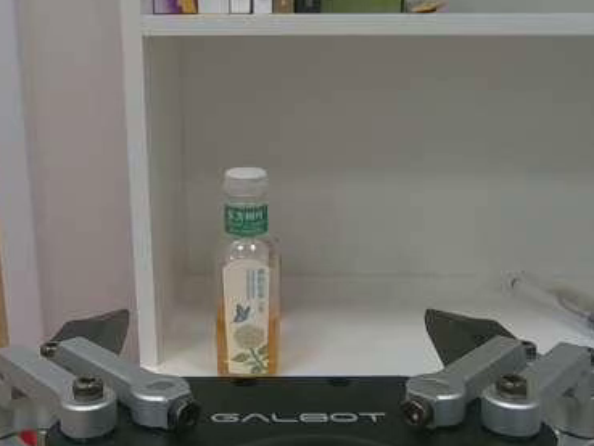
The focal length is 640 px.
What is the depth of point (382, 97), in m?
0.80
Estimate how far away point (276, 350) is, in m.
0.62
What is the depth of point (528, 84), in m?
0.79
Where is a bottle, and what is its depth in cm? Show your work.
Location: (248, 256)
Edge pixels: (218, 272), (279, 272)
Apparent size = 279 - 218 = 61 px
Physical size ≈ 5.7 cm
Distance = focal length · physical size / apparent size = 640 · 5.7 / 61 = 59.8 cm
